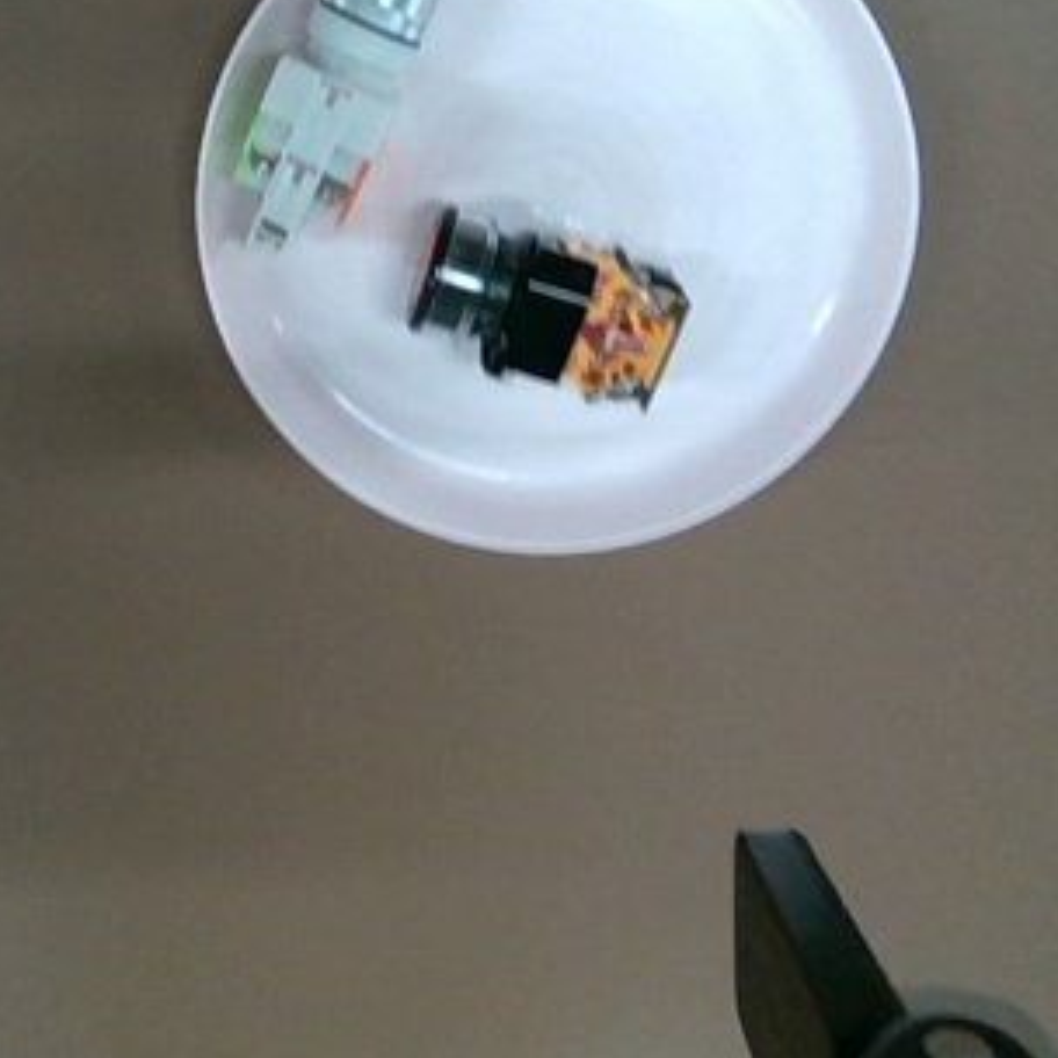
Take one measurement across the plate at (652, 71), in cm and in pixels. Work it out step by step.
Real span ≈ 18.5 cm
Opposite edges: (196, 198), (917, 198)
Span in the image = 917 − 196 = 721 px
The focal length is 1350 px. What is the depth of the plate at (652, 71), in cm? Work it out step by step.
Distance = focal length × real span / span in the image = 1350 × 18.5 / 721 = 34.6 cm
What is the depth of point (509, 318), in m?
0.342
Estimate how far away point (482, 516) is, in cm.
37.9
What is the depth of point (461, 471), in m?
0.383
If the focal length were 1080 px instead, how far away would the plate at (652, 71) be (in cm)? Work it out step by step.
Distance = focal length × real span / span in the image = 1080 × 18.5 / 721 = 27.7 cm
